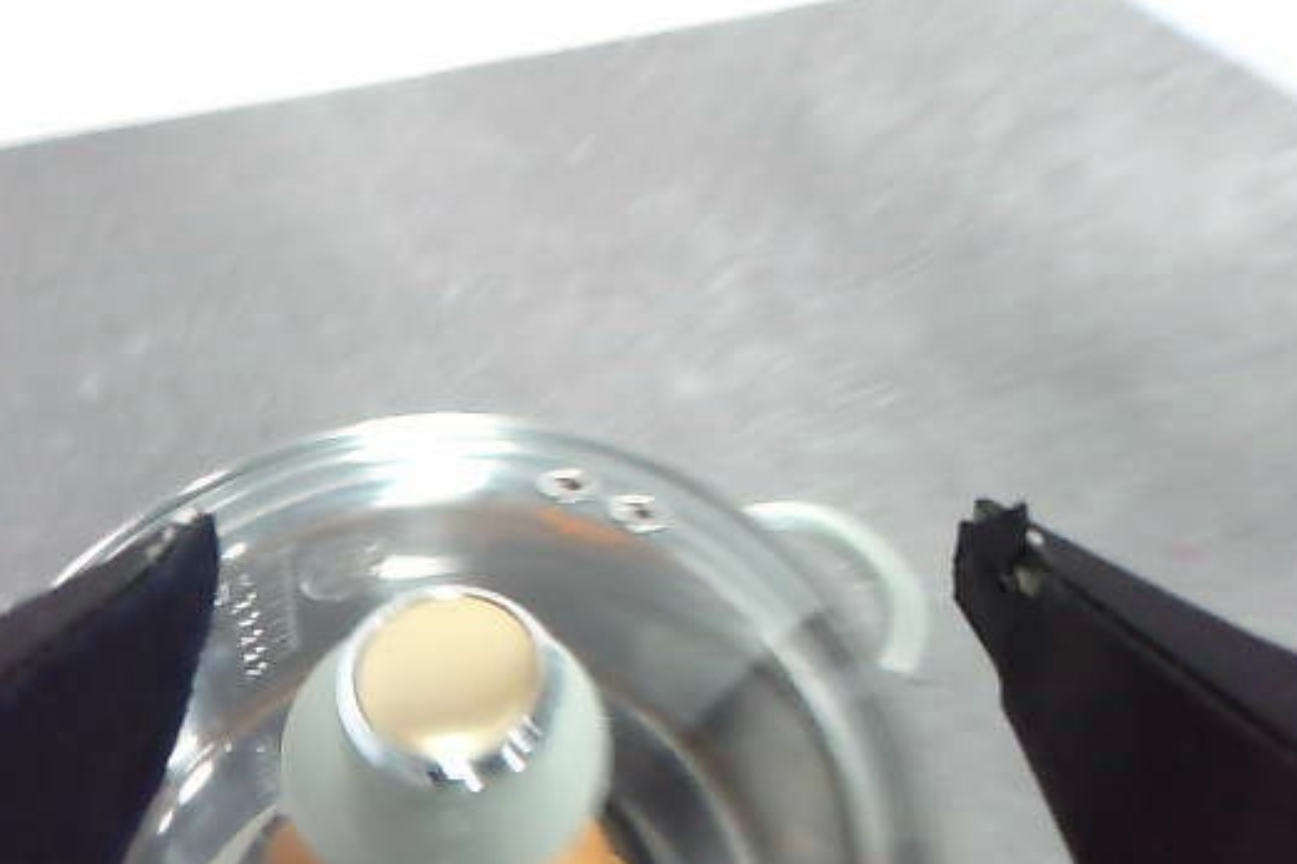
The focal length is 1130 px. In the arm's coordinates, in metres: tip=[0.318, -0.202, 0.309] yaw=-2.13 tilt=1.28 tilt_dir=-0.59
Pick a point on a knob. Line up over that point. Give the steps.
Knob: pixel (444, 743)
Going straight down, the gripper lands: below the picture
Error right in the picture ≈ -0.020 m
Error up in the picture ≈ 0.036 m
Picture right, in the arm's axes = (cos(yaw), sin(yaw)) = (cos(-2.13), sin(-2.13)) = (-0.531, -0.848)
Picture up, in the arm's axes = (-sin(yaw), cos(yaw)) = (0.848, -0.531)
Move = error right × picture right + error up × picture up = -0.020 × (-0.531, -0.848) + 0.036 × (0.848, -0.531) = (0.041, -0.002) m
Goal = tip + move = (0.318, -0.202) + (0.041, -0.002) = (0.359, -0.204) m
Distance to move = √(0.041² + (-0.002)²) = 0.041 m
Lined up before the move (within 0.02 m)? 0.041 ≥ 0.02, so no
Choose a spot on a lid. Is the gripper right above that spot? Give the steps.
Lid: pixel (650, 688)
Going straight down, the gripper lands: below the picture
Error right in the picture ≈ 0.039 m
Error up in the picture ≈ 0.127 m
Picture right, in the arm's axes = (cos(yaw), sin(yaw)) = (cos(-2.13), sin(-2.13)) = (-0.531, -0.848)
Picture up, in the arm's axes = (-sin(yaw), cos(yaw)) = (0.848, -0.531)
Move = error right × picture right + error up × picture up = 0.039 × (-0.531, -0.848) + 0.127 × (0.848, -0.531) = (0.087, -0.101) m
Goal = tip + move = (0.318, -0.202) + (0.087, -0.101) = (0.405, -0.303) m
Distance to move = √(0.087² + (-0.101)²) = 0.133 m
Lined up (within 0.02 m)? 0.133 ≥ 0.02, so no
